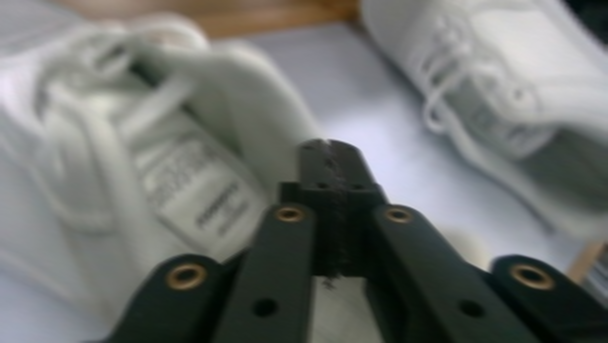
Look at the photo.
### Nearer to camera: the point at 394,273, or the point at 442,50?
The point at 394,273

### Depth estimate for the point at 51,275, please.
123 mm

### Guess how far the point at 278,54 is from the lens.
271 mm

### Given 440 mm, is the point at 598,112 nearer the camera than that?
Yes

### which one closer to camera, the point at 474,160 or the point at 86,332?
The point at 86,332

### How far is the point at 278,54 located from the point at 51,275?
219 mm

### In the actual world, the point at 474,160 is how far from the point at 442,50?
86 mm

